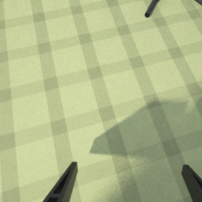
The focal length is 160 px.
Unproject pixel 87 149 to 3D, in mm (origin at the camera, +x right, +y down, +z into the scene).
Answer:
(-11, 40, 136)

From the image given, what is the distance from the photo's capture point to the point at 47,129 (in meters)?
0.145

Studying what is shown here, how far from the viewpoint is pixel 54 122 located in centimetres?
14.6

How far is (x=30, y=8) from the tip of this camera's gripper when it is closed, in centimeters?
20.3

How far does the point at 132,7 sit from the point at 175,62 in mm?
86

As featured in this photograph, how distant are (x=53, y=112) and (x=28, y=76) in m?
0.047

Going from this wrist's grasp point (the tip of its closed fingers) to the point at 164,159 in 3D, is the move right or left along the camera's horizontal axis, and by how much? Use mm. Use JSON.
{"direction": "right", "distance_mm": 32}

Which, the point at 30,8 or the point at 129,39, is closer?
the point at 129,39

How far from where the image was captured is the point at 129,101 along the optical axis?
14.9cm

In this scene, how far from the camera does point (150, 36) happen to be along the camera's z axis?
17.4 cm

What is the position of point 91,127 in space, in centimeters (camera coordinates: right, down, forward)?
(-0.8, 2.3, 14.3)

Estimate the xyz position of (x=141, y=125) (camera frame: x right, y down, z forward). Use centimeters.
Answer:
(3.6, 2.2, 14.0)

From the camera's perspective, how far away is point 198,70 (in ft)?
0.513

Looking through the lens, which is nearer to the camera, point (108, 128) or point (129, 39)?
point (108, 128)

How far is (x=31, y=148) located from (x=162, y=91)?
0.126m

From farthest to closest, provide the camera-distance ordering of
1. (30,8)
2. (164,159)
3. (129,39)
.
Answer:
(30,8) → (129,39) → (164,159)

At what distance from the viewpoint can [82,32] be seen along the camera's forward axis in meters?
0.180

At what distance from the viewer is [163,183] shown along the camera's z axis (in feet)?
0.405

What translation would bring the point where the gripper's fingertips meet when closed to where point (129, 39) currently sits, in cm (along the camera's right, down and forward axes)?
(1.1, -11.4, 5.9)

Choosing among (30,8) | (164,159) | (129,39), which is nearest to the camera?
(164,159)

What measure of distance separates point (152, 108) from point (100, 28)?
105 mm

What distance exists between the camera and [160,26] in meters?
0.178

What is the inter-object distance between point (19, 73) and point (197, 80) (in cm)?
17.4

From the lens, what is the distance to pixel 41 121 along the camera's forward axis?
0.483 feet

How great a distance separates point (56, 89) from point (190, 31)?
15.7 centimetres
